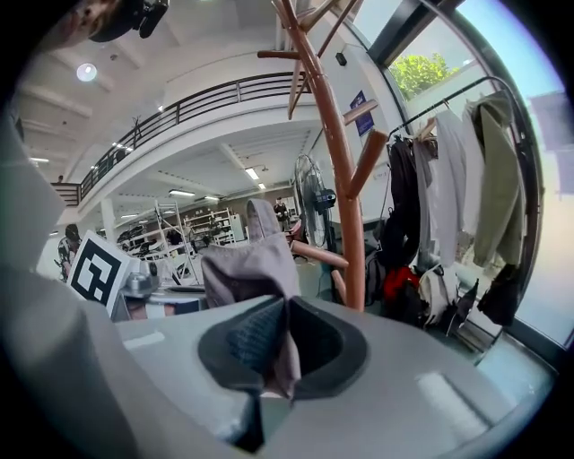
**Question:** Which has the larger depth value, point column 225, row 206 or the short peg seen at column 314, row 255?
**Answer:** Point column 225, row 206

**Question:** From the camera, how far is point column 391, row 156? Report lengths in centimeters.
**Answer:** ~72.1 centimeters

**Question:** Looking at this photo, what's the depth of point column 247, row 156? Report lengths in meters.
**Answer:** ~3.142 meters

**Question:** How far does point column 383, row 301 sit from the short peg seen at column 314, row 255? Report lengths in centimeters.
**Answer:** ~127.8 centimeters

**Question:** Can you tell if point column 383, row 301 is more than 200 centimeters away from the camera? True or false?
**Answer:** False

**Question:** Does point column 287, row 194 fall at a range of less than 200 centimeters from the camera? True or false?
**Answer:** False

